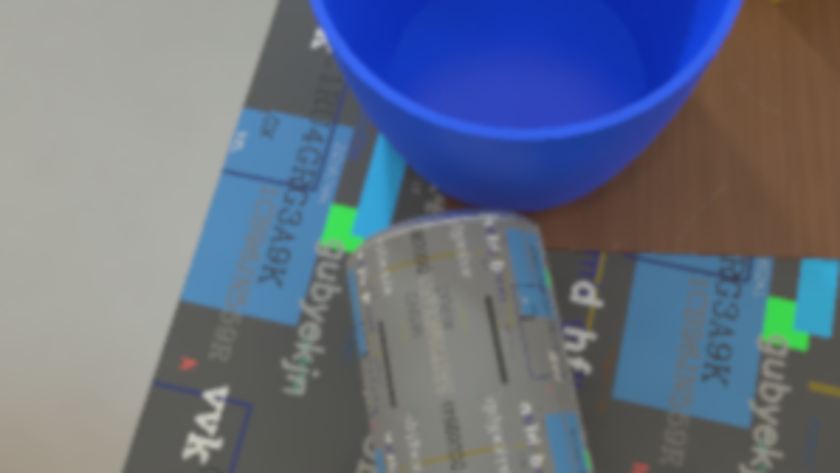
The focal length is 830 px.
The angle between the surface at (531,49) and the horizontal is 0°.
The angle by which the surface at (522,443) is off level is 22°.
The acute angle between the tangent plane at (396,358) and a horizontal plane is 37°.
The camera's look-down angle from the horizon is 72°.
